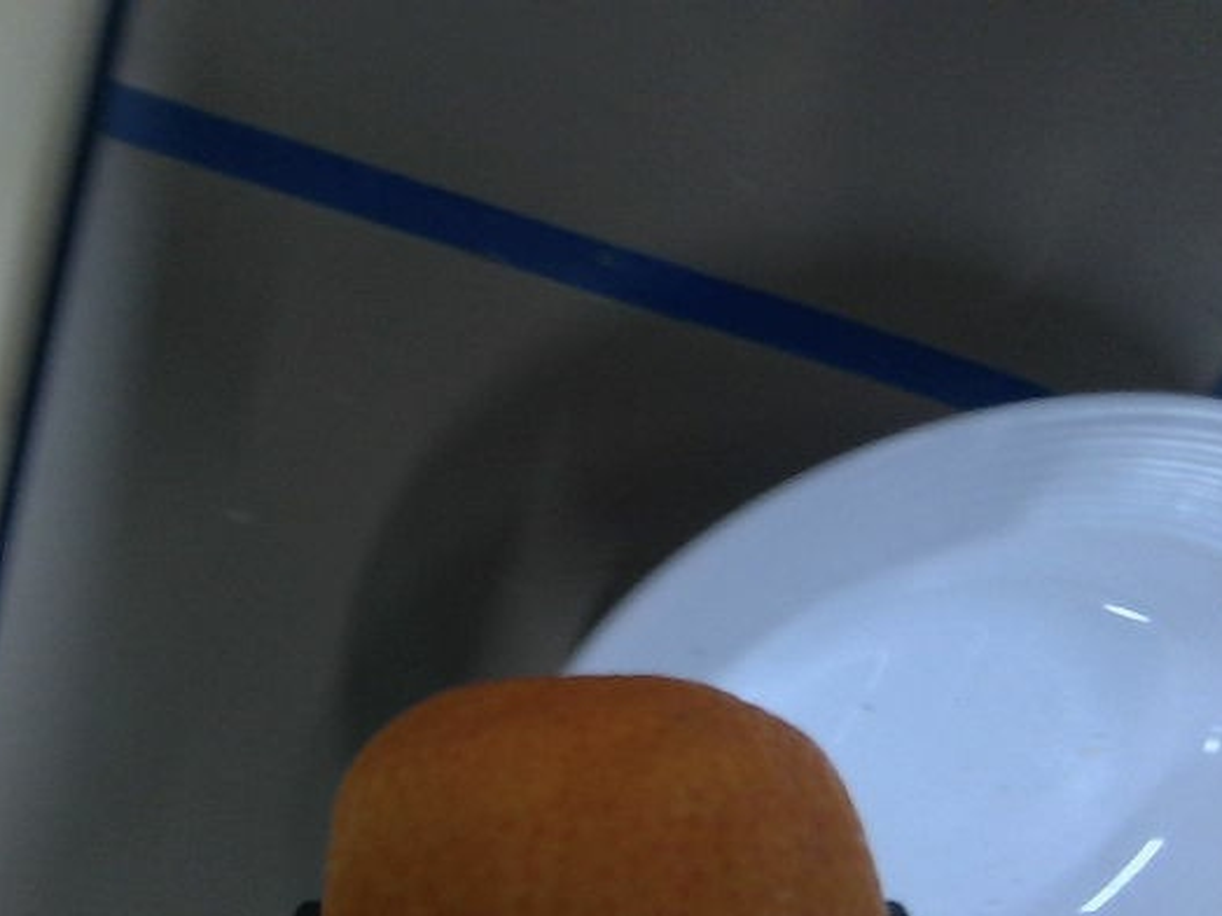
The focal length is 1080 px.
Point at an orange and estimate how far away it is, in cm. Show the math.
Position in the image: (603, 910)
Edges: (325, 898), (882, 898)
Size in the image = 882 - 325 = 557 px
Real size ~ 7.0 cm
Distance from the camera = focal length * real size / size in the image = 1080 * 7.0 / 557 = 13.6 cm
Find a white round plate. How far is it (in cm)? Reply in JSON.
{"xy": [994, 606], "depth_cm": 24.0}
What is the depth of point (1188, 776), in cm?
26.6
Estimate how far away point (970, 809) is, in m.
0.27
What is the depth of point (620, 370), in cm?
21.9
